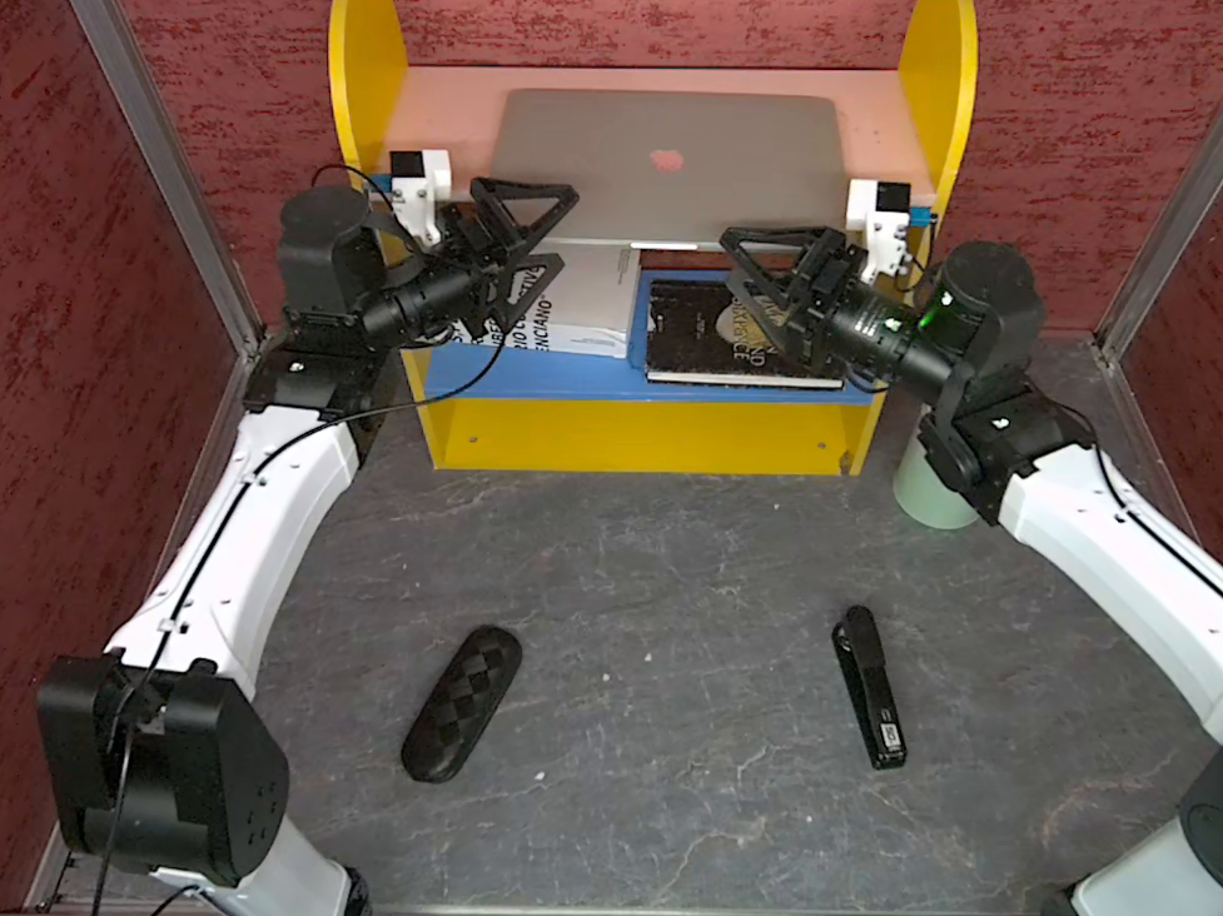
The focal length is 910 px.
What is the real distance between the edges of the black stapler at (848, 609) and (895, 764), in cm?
14.9
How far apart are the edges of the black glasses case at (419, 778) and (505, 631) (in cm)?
15.6
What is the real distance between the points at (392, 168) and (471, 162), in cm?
12.2
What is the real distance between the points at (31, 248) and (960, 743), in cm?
99.4
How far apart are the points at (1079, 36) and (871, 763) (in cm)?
77.0
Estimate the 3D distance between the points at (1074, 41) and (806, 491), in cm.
56.0
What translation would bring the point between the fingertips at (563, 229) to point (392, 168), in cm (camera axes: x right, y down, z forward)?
-12.9, -4.1, -2.9
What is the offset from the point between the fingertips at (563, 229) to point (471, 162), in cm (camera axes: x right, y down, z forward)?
-8.9, -7.7, 8.1
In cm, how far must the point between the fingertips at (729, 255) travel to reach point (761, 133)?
17.5
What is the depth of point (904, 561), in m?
1.017
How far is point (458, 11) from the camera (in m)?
0.924
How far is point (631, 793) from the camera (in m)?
0.855
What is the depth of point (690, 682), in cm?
92.6
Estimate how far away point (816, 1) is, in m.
0.912
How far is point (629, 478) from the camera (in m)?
1.085
